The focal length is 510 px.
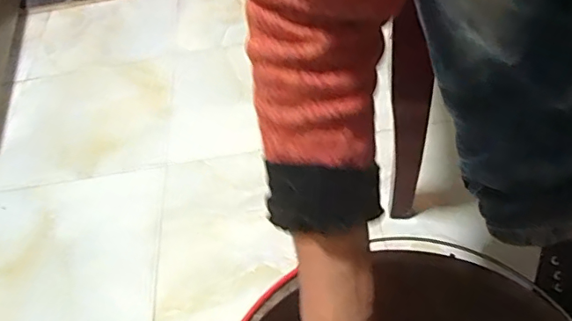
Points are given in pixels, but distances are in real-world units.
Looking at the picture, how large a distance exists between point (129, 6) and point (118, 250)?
643mm

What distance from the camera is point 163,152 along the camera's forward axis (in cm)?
81.2

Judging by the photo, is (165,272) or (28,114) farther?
(28,114)

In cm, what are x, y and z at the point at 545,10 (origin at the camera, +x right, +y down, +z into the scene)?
(16.4, -9.5, 33.4)

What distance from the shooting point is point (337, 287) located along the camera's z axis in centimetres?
30.4

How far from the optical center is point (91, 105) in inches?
37.00

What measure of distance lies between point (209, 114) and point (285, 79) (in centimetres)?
59.7

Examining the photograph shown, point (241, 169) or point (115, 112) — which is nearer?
point (241, 169)

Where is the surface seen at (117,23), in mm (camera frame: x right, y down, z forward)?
(-364, -293, 1121)

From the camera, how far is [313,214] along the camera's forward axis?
0.295m

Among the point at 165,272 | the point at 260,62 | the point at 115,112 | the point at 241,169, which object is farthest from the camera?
the point at 115,112

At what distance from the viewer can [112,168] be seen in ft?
2.618

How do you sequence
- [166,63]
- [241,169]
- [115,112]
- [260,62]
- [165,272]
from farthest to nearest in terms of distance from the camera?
[166,63] → [115,112] → [241,169] → [165,272] → [260,62]

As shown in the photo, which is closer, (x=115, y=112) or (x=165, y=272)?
(x=165, y=272)

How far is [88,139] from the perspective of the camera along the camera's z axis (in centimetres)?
86.4

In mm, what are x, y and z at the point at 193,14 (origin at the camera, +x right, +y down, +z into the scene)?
(-195, -302, 1086)

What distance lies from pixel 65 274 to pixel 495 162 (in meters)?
0.545

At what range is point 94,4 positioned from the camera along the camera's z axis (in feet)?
3.738

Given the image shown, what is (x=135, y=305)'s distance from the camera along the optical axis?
0.624 meters

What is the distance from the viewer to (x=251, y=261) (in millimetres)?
664

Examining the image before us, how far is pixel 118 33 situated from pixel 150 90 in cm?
22.3

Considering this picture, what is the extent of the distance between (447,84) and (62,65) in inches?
33.93

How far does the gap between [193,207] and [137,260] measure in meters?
0.110
